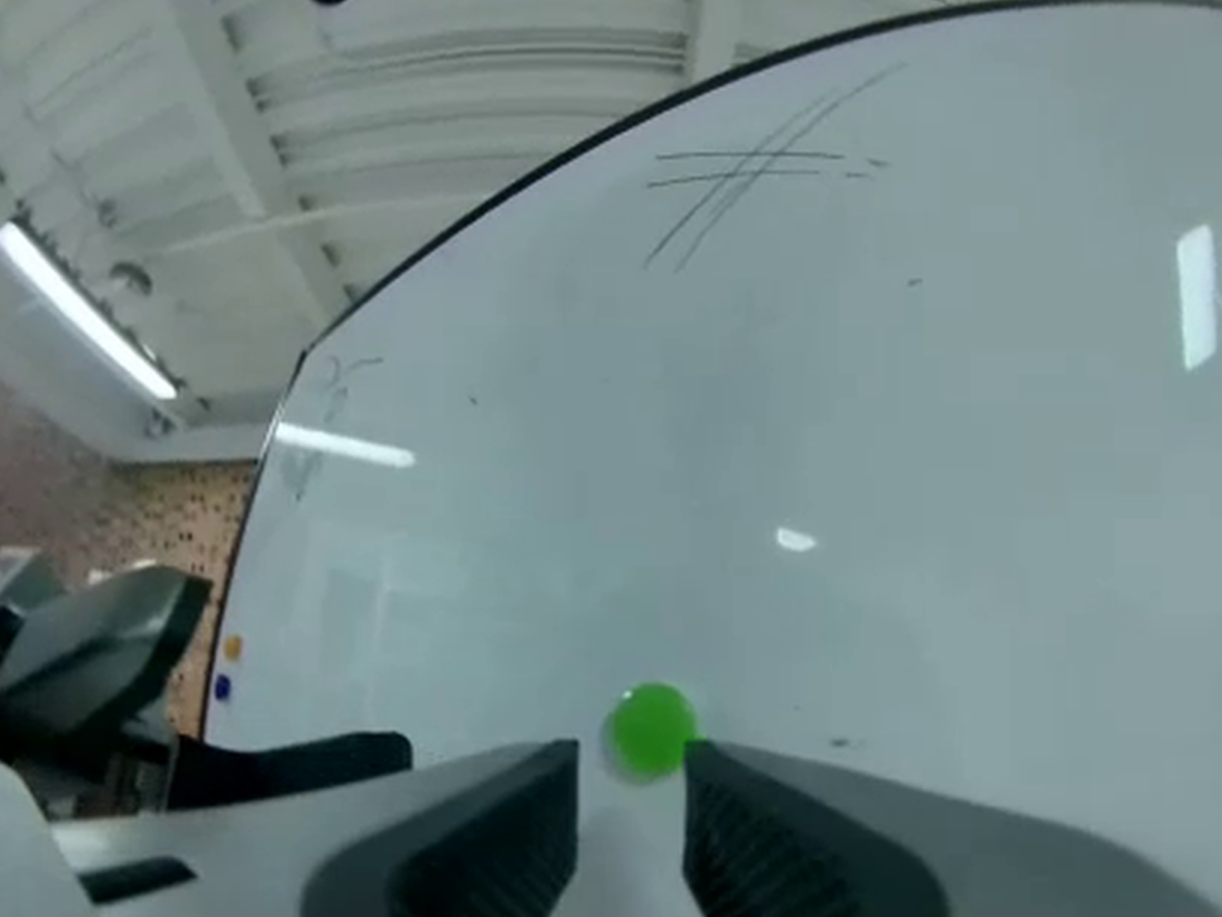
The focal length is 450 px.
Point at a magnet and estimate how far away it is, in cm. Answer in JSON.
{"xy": [651, 732], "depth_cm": 14.6}
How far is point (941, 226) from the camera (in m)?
0.157
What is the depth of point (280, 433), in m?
0.486
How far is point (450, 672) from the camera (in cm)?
20.2
